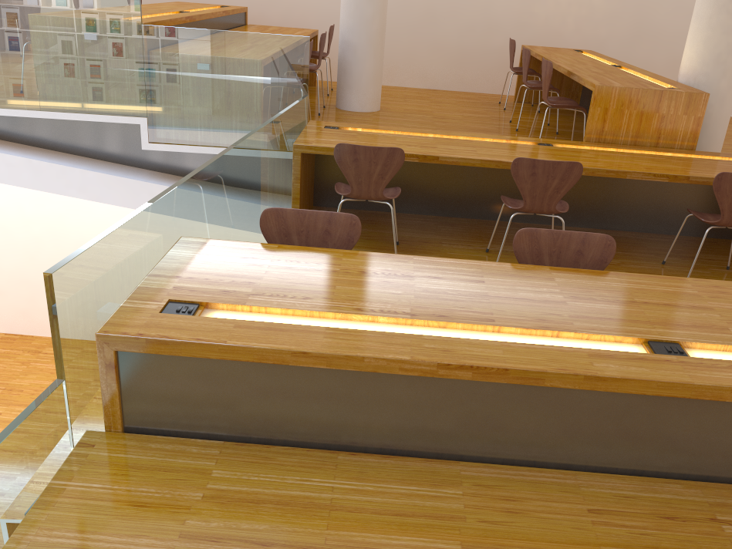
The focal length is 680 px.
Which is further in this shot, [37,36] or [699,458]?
[37,36]

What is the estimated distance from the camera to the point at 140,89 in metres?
4.62

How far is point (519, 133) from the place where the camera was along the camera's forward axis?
6010 millimetres

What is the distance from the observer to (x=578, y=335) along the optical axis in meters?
2.02

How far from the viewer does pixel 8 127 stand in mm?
4929

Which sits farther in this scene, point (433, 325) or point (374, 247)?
point (374, 247)

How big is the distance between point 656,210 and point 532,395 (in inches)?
135

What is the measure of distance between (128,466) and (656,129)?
4113mm

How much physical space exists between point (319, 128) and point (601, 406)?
309 centimetres

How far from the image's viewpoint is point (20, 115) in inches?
183

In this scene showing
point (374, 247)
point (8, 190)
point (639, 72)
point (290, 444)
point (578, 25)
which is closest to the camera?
point (290, 444)

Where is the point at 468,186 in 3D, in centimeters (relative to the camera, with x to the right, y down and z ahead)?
(72, -62, 480)

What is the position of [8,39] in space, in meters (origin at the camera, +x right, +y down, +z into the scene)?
(-2.32, -1.52, 4.47)

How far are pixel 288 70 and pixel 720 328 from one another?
333 centimetres

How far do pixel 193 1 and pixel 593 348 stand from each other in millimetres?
7355

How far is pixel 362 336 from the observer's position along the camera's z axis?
1.91m

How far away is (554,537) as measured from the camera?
167 cm

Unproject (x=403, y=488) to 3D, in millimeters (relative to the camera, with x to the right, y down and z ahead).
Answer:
(98, 566, 1805)

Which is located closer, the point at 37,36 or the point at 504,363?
the point at 504,363

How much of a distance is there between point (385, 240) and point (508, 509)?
9.02ft

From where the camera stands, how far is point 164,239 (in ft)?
8.09

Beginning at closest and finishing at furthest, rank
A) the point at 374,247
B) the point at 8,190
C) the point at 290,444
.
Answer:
the point at 290,444 < the point at 374,247 < the point at 8,190

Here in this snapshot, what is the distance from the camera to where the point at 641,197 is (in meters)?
4.76
